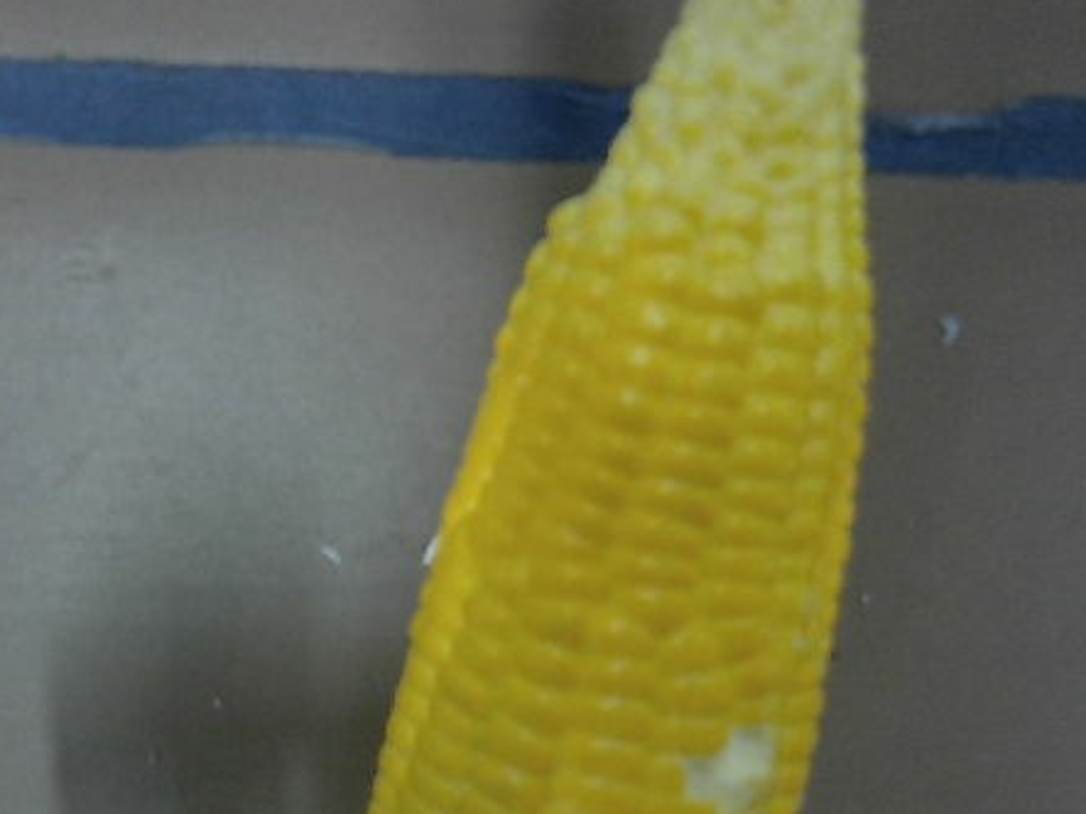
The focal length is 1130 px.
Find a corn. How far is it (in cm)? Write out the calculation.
Location: (592, 768)
Endpoints: (446, 504), (837, 596)
Span in the image = √((837 − 446)² + (596 − 504)²) = 402 px
Actual span ≈ 4.5 cm
Depth = focal length × actual span ÷ span in the image = 1130 × 4.5 ÷ 402 = 12.6 cm
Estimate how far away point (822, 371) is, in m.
0.116
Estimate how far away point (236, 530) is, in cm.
15.3
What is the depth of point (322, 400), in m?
0.149
